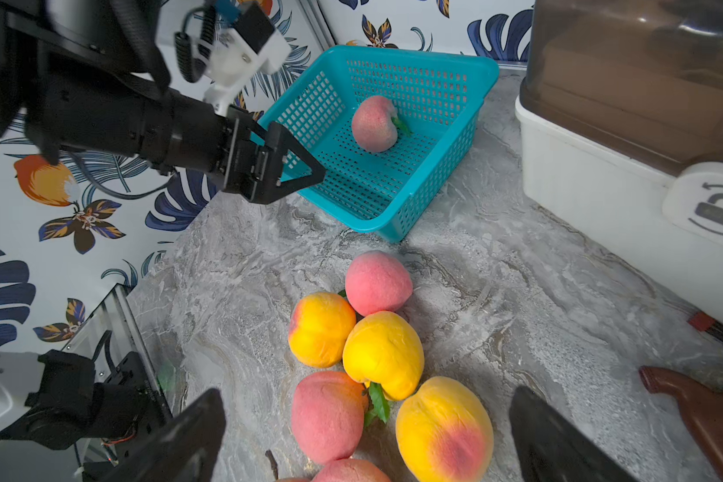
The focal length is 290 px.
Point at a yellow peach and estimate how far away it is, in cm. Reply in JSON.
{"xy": [442, 427], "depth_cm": 22.7}
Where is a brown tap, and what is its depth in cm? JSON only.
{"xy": [713, 415], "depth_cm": 21.0}
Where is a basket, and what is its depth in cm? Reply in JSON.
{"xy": [375, 191], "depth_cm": 47.0}
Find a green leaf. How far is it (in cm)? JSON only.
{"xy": [375, 389], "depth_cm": 27.5}
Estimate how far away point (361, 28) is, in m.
0.685
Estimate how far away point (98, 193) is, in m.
0.555
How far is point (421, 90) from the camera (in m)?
0.453
